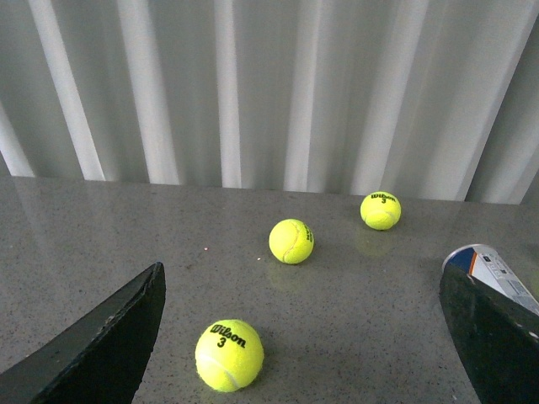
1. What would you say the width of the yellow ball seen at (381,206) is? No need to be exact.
That'd be about 7 centimetres.
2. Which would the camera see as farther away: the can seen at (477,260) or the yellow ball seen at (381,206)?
Looks like the yellow ball.
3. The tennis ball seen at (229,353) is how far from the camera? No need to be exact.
Its depth is about 31 centimetres.
